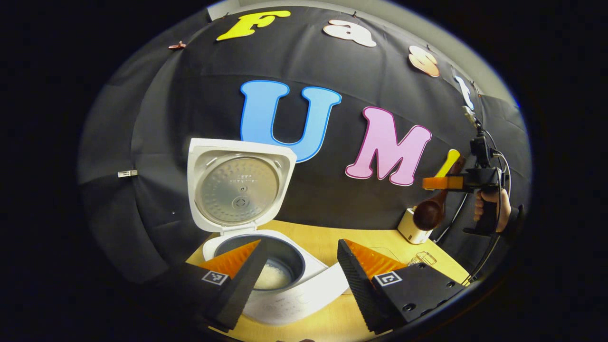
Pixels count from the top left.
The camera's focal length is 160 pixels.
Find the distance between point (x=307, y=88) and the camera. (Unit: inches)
Point (x=307, y=88) sits 16.4 inches from the camera.
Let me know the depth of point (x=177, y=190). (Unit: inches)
Measured from the camera, point (x=177, y=190) is 20.1 inches away.
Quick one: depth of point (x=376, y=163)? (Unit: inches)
The depth at point (x=376, y=163) is 21.0 inches.
